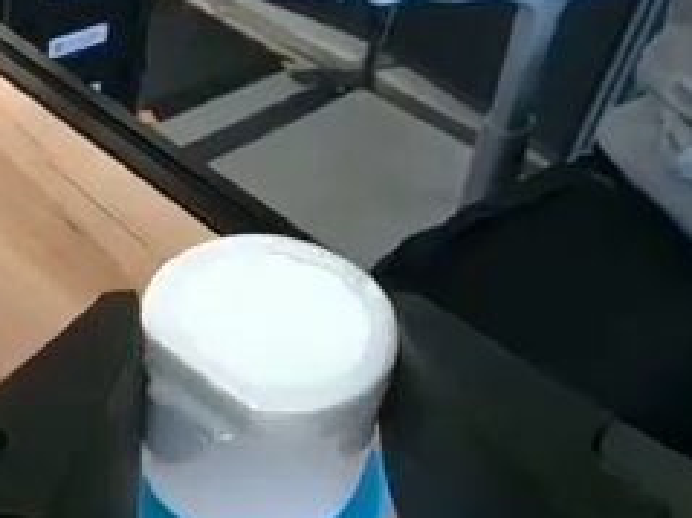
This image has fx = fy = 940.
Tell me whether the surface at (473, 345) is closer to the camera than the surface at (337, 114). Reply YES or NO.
YES
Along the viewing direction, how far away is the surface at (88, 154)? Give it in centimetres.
Roughly 27.9 cm.
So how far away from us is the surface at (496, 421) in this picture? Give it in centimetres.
7.8 cm or so.
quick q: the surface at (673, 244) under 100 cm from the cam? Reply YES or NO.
YES
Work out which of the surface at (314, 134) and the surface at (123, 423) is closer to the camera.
The surface at (123, 423) is in front.
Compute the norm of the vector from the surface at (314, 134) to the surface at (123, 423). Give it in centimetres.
Roughly 189.5 cm.
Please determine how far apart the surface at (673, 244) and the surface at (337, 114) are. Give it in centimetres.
140.1 cm or so.
